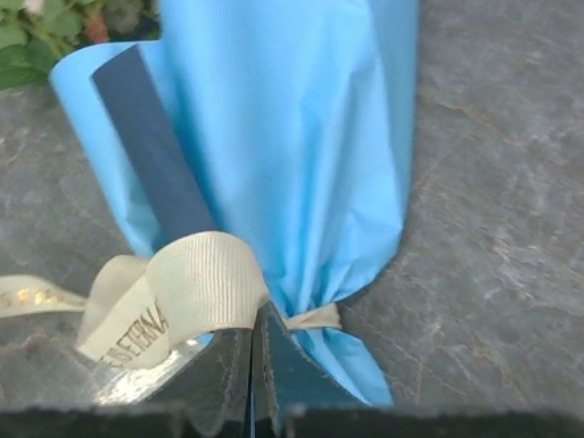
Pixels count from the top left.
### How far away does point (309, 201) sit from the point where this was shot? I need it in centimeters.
Looking through the camera, point (309, 201) is about 29.4 centimeters away.

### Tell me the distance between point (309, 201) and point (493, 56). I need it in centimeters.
The vector from point (309, 201) to point (493, 56) has a length of 18.6 centimeters.

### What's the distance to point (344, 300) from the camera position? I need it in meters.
Point (344, 300) lies at roughly 0.333 meters from the camera.

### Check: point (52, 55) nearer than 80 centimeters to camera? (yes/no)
yes

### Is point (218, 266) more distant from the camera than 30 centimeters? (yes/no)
no

